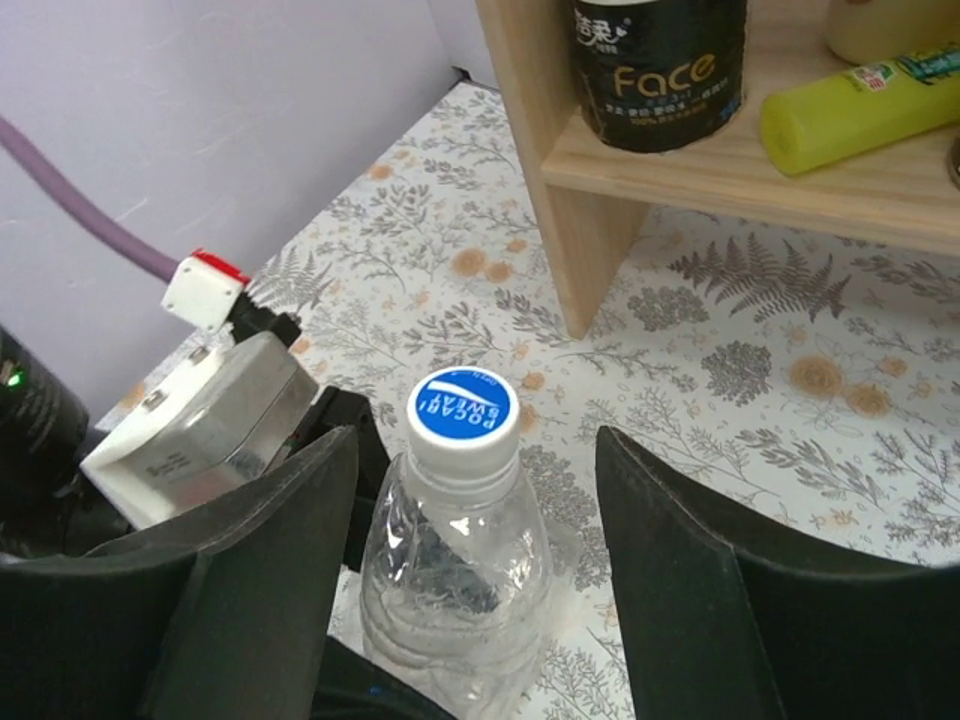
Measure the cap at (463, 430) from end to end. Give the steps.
Real span ≈ 3.3 cm
Opposite edges: (463, 368), (463, 494)
Span in pixels = 494 − 368 = 126 px
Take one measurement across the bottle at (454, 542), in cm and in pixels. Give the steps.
Real span ≈ 5.9 cm
Opposite edges: (369, 536), (550, 549)
Span in pixels = √((550 − 369)² + (549 − 536)²) = 181 px
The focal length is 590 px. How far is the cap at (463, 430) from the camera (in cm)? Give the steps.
Distance = focal length × real span / span in pixels = 590 × 3.3 / 126 = 15.5 cm
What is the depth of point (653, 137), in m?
0.354
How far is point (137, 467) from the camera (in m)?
0.153
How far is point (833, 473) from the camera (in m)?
0.443
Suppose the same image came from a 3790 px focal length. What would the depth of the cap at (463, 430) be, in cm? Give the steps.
Distance = focal length × real span / span in pixels = 3790 × 3.3 / 126 = 99.3 cm
